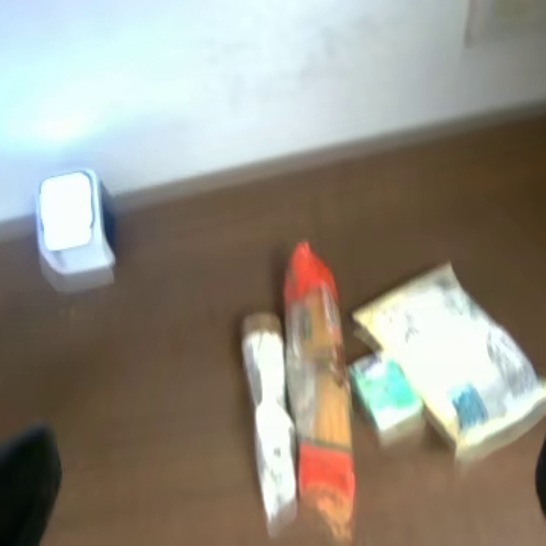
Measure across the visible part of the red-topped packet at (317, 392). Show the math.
Physical span: about 6.1 cm
Edge pixels: (289, 395), (348, 389)
Apparent span = sqrt((348 - 289)^2 + (395 - 389)^2) = 59 px
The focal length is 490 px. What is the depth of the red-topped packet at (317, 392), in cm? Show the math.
Depth = focal length * physical span / apparent span = 490 * 6.1 / 59 = 50.7 cm
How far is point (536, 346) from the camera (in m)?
0.559
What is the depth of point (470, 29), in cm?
65.6
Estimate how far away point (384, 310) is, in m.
0.571
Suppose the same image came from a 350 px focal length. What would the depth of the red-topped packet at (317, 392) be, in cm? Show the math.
Depth = focal length * physical span / apparent span = 350 * 6.1 / 59 = 36.2 cm
